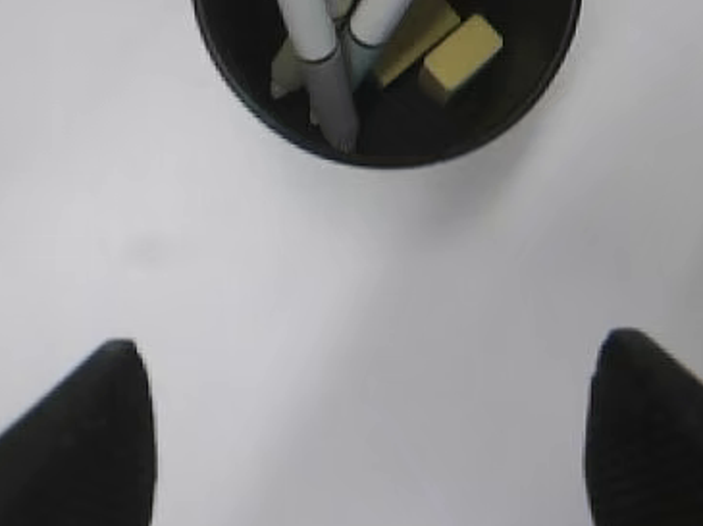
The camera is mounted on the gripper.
Operator: If this image were displayed mirrored, would the eraser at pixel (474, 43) show up on the left or right half?
Robot: left
Operator: Suppose the eraser gets flicked horizontally so it leaves the picture as soon as possible. Does it go right or left?
Robot: right
